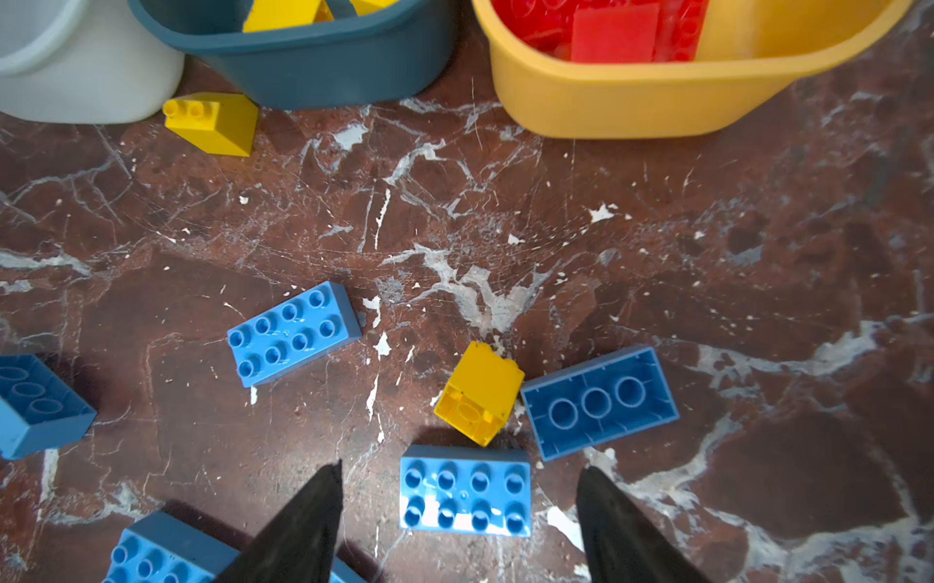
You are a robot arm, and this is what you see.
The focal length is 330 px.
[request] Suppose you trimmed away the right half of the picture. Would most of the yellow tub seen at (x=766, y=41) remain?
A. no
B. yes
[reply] A
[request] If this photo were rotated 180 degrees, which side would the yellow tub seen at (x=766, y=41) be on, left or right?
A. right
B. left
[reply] B
